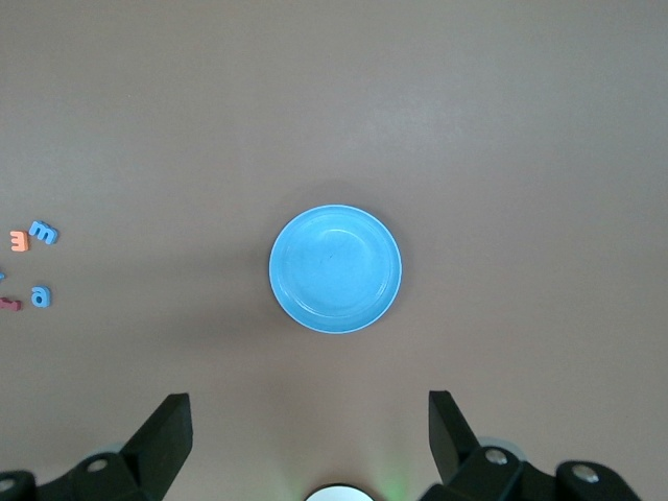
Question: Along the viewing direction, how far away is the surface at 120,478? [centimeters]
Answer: The camera is 9.8 centimeters from the surface at 120,478.

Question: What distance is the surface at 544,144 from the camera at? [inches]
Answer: About 23.1 inches.

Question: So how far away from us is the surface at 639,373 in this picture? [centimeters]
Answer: Approximately 64.5 centimeters.

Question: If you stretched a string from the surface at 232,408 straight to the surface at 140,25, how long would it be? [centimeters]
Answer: About 60.3 centimeters, straight-line.

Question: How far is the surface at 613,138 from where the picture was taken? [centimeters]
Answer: That's 58.3 centimeters.

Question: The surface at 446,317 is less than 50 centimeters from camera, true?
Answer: no

